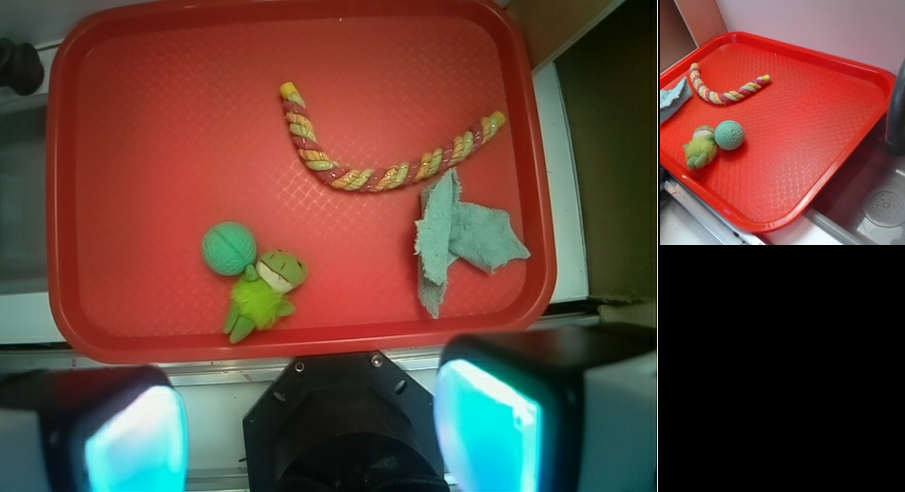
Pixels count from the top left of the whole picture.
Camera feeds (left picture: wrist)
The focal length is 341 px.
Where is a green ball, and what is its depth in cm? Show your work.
Position in the image: (228, 248)
Opposite edges: (229, 221), (229, 276)
Apparent size = 276 - 221 = 55 px
Real size ~ 3.9 cm
Depth = focal length * real size / apparent size = 341 * 3.9 / 55 = 24.2 cm
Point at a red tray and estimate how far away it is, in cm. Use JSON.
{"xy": [155, 123], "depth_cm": 26.9}
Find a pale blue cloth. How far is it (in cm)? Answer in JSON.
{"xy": [457, 239], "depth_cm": 25.8}
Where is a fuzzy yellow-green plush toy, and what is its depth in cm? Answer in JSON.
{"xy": [264, 295], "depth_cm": 24.1}
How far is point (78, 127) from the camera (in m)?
0.269
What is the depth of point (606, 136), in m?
0.242
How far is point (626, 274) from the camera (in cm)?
23.7
